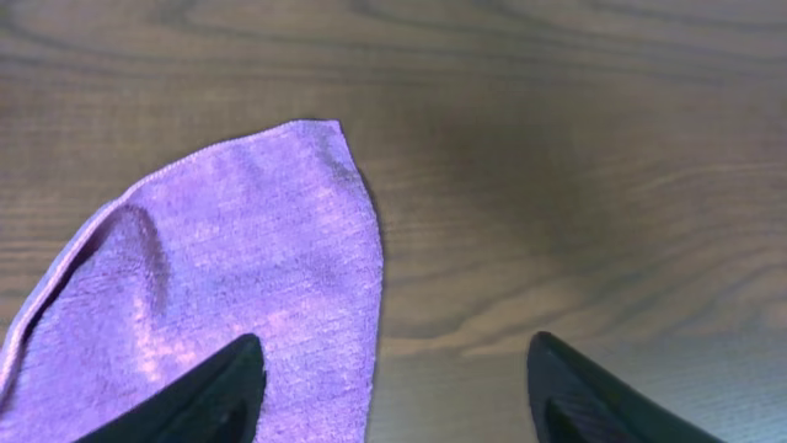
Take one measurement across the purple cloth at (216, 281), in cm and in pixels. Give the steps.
True size: about 20.5 cm
Endpoints: (41, 280), (380, 282)
Apparent size = sqrt((380 - 41)^2 + (282 - 280)^2) = 339 px
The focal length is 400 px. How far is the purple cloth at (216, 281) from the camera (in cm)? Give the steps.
Depth = focal length * true size / apparent size = 400 * 20.5 / 339 = 24.2 cm
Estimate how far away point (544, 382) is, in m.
0.09
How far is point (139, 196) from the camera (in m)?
0.25
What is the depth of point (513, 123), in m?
0.29
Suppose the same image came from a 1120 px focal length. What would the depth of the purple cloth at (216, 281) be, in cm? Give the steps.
Depth = focal length * true size / apparent size = 1120 * 20.5 / 339 = 67.7 cm
